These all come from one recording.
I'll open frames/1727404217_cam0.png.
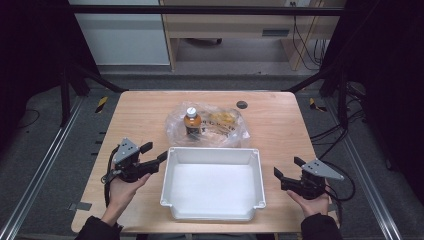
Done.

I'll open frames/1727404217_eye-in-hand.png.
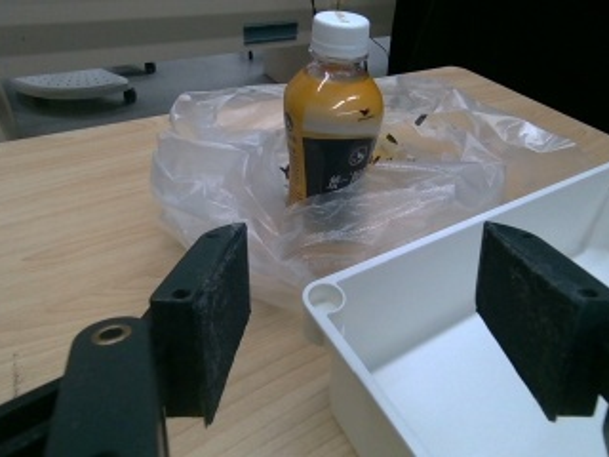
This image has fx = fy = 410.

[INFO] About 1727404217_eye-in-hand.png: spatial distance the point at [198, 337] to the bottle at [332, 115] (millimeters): 171
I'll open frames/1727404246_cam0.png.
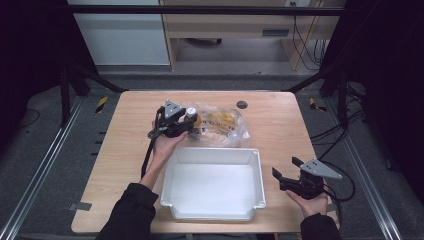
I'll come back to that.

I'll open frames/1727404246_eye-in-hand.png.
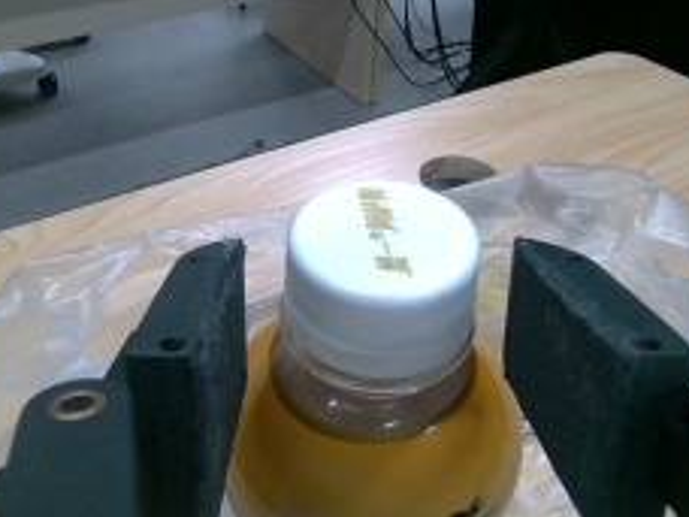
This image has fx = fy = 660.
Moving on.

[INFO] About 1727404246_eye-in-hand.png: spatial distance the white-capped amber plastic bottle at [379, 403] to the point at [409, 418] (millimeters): 6
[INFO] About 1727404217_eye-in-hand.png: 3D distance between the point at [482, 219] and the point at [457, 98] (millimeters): 175
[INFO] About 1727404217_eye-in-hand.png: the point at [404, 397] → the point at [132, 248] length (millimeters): 216
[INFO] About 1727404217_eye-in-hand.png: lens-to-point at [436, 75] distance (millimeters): 635
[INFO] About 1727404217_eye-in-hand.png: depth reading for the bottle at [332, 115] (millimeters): 219
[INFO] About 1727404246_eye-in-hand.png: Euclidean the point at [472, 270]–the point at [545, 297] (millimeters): 14
